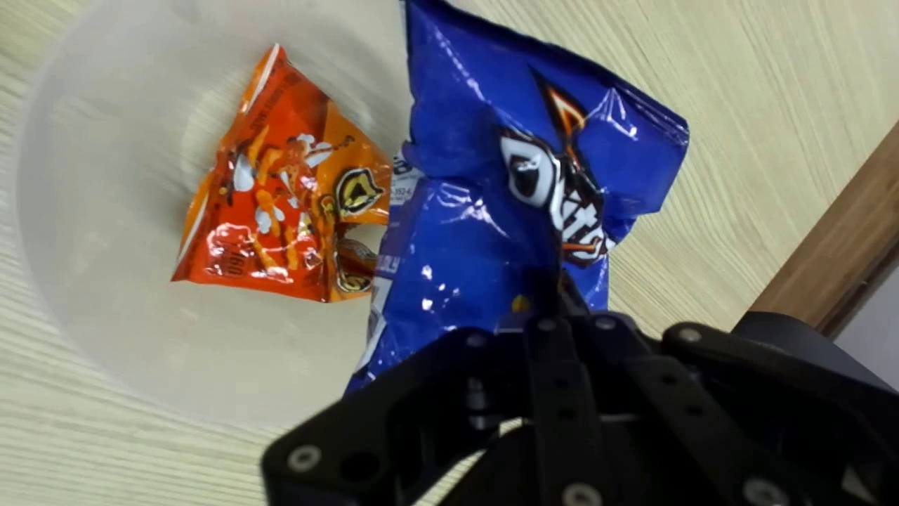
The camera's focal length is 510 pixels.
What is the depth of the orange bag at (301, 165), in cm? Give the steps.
Actual span ≈ 10.1 cm
Opposite edges: (266, 291), (322, 91)
Span in the image = √((322 - 266)² + (291 - 91)²) = 208 px
Distance from the camera = focal length · actual span / span in the image = 510 · 10.1 / 208 = 24.8 cm
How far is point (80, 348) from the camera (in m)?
0.265
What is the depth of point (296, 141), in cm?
22.8
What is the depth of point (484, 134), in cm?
14.2
